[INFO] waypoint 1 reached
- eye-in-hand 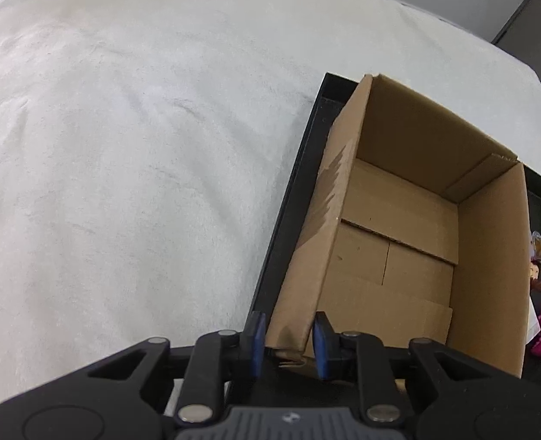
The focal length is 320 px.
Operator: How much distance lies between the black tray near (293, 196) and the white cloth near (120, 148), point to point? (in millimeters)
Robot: 154
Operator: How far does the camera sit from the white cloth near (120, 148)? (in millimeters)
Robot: 253
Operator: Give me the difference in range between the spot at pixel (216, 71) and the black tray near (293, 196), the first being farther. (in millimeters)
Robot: 57
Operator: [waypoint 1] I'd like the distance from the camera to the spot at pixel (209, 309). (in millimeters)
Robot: 212
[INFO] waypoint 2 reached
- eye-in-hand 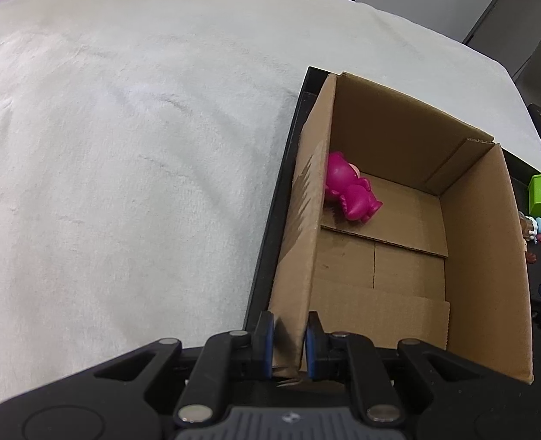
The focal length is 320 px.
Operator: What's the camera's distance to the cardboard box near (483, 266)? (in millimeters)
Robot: 185
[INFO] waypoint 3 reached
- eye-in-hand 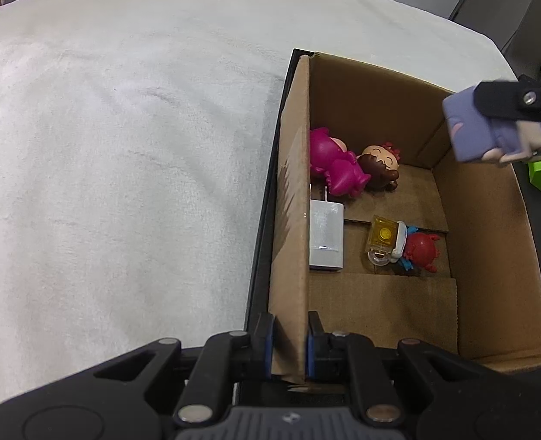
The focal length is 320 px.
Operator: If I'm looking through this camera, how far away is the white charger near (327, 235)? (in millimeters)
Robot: 197
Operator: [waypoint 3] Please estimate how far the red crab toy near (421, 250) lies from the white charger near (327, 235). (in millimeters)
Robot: 67
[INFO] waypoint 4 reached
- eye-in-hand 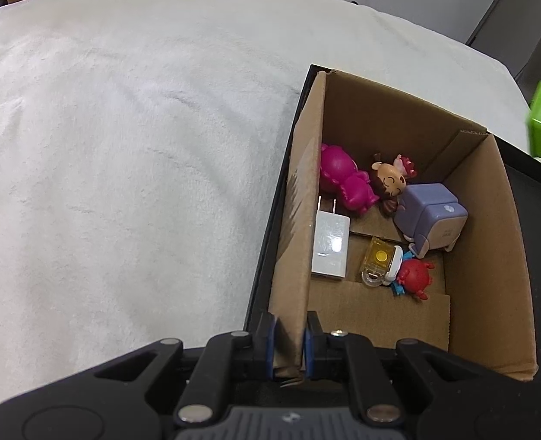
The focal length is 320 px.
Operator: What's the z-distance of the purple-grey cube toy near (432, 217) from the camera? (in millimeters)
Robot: 203
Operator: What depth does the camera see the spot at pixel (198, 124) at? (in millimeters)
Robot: 274
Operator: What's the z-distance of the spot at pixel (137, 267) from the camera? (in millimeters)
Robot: 205
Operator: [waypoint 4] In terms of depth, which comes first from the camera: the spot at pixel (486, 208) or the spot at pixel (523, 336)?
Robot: spot at pixel (523, 336)
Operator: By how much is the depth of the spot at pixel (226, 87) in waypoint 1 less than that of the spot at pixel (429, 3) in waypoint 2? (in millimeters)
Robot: 787
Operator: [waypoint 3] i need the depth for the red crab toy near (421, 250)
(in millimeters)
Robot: 199
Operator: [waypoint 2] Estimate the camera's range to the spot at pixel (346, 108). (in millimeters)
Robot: 209
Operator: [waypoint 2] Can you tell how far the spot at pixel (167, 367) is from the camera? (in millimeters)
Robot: 74
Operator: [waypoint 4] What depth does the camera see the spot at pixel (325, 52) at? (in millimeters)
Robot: 369
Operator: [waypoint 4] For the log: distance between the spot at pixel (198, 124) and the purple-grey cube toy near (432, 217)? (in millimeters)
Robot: 206
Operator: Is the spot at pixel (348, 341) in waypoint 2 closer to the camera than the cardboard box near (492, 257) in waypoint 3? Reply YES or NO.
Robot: YES
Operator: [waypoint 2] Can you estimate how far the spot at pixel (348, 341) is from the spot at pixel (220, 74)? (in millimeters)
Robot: 296
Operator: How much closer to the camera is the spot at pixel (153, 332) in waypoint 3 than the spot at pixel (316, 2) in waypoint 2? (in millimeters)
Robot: 247
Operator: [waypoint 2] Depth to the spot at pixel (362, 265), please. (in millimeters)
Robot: 228
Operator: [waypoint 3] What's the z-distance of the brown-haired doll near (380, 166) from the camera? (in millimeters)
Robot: 220
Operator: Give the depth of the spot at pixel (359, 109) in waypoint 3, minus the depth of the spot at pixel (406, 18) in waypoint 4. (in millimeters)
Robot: -974
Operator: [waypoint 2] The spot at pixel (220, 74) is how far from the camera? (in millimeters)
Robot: 306
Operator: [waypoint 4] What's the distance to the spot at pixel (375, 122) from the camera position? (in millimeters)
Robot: 224
